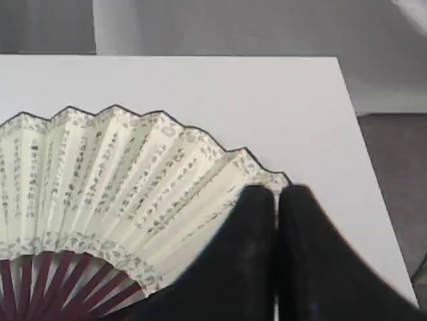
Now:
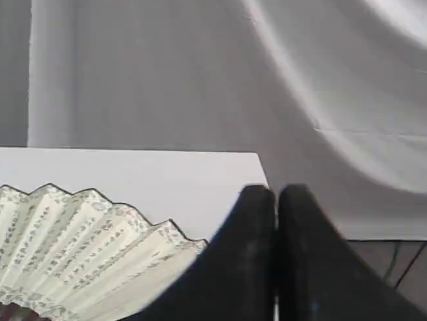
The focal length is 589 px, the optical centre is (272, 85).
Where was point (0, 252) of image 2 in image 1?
[69, 188]
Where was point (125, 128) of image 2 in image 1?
[190, 3]
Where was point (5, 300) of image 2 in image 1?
[78, 248]
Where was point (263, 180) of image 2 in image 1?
[345, 93]
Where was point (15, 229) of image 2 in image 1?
[84, 160]
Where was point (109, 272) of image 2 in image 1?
[184, 213]
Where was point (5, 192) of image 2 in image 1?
[70, 115]
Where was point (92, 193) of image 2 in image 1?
[161, 116]
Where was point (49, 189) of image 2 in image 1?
[116, 111]
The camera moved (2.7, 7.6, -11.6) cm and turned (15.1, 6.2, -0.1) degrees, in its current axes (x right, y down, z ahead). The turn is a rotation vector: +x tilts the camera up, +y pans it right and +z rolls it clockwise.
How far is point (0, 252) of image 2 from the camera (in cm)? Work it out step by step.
Same point in image 1: (69, 188)
Lens distortion: small
With the camera's turn undone = (69, 188) rotated by (-15.1, -6.2, 0.1) degrees = (-28, 369)
Shift in y = 369 - 252 = 117 px
Pixels from centre = 369 - 85 = 284 px
Depth = (focal length · move down - pixels from centre · move ahead) / shift = (589 · 7.6 - 284 · (-11.6)) / 117 = (4476.4 - (-3294.4)) / 117 = 7770.8 / 117 = 66.4 cm
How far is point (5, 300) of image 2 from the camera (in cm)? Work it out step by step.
Same point in image 1: (78, 248)
Lens distortion: small
With the camera's turn undone = (78, 248) rotated by (-15.1, -6.2, 0.1) degrees = (-26, 446)
Shift in y = 446 - 300 = 146 px
Pixels from centre = 446 - 85 = 361 px
Depth = (focal length · move down - pixels from centre · move ahead) / shift = (589 · 7.6 - 361 · (-11.6)) / 146 = (4476.4 - (-4187.6)) / 146 = 8664 / 146 = 59.3 cm
